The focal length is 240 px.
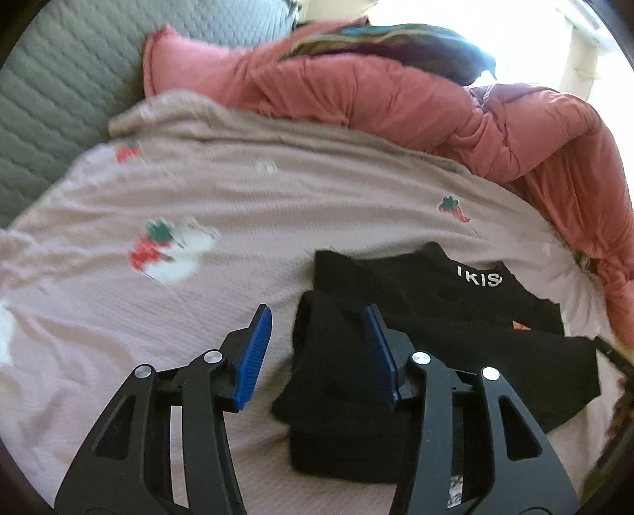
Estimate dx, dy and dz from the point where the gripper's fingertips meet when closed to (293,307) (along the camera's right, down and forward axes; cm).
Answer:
(-2.0, 1.2, 7.6)

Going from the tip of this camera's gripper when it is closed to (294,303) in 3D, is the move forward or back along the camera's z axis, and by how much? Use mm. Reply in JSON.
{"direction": "forward", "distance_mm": 79}

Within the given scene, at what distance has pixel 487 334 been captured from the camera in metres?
0.156

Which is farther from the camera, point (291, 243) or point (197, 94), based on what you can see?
point (197, 94)

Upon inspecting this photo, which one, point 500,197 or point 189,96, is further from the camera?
point 500,197

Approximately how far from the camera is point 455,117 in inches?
14.61

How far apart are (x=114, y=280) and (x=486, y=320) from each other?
0.394 meters

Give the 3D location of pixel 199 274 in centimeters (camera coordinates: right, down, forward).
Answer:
(-10.9, 2.0, 20.8)

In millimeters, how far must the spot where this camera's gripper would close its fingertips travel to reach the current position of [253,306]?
87

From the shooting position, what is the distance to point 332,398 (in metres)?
0.129

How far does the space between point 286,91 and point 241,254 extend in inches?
12.43

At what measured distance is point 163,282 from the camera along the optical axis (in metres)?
0.193

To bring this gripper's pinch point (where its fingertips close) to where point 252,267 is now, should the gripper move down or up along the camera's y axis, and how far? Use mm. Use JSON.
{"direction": "up", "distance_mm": 22}

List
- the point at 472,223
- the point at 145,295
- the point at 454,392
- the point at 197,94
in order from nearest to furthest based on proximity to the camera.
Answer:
the point at 454,392, the point at 145,295, the point at 472,223, the point at 197,94

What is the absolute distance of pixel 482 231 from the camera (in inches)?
13.25

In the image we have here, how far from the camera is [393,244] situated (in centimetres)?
27.5

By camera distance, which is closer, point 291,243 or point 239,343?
point 239,343

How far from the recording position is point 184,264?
8.33 inches

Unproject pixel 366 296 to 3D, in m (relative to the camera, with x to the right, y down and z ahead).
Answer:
(0.042, 0.037, 0.200)

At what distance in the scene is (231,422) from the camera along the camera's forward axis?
0.421ft

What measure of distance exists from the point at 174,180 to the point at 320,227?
20.4 centimetres

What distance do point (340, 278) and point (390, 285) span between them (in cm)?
4.9

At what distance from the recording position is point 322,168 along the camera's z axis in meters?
0.361

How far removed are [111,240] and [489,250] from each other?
0.504 m

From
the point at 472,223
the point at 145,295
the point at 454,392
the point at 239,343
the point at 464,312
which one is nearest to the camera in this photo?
the point at 454,392

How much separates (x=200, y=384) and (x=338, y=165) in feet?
1.197

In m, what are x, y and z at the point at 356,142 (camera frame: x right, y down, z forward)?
(0.072, -0.200, 0.405)
